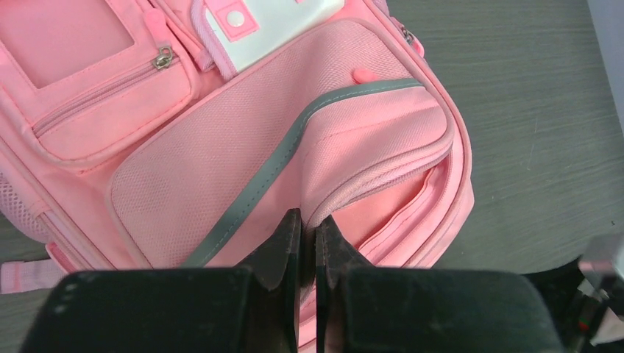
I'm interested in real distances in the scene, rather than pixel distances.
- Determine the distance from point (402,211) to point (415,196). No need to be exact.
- 1 centimetre
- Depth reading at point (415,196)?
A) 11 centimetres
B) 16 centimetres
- B) 16 centimetres
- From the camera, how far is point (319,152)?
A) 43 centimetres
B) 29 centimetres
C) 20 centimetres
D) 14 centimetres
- D) 14 centimetres
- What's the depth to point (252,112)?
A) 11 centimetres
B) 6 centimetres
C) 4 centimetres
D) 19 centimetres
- D) 19 centimetres
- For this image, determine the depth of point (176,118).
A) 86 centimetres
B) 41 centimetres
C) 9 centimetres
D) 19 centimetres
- D) 19 centimetres
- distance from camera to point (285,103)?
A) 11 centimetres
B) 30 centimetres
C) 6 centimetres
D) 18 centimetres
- D) 18 centimetres
